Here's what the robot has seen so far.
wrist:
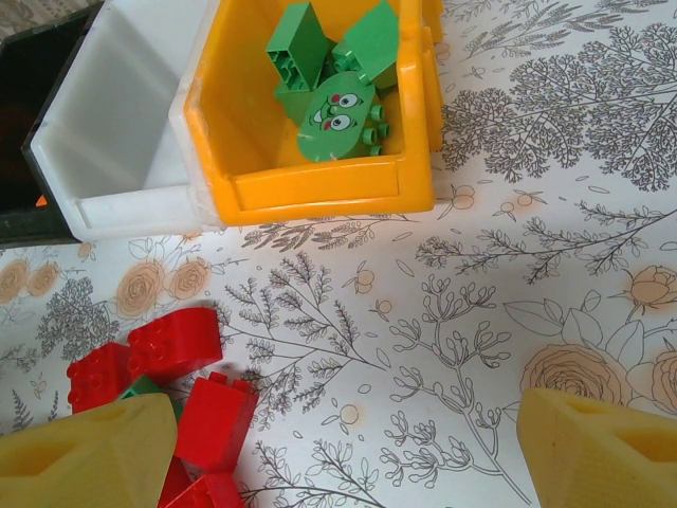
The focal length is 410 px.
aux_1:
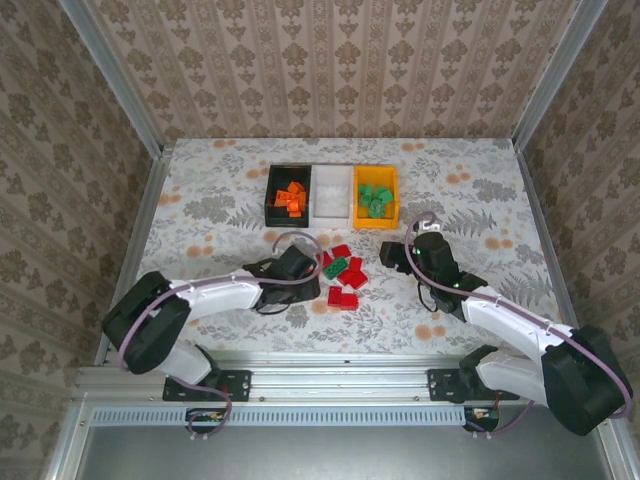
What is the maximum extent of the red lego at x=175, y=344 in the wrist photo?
Maybe 5.1 centimetres.
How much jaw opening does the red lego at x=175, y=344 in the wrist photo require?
My estimate is 3.6 centimetres.
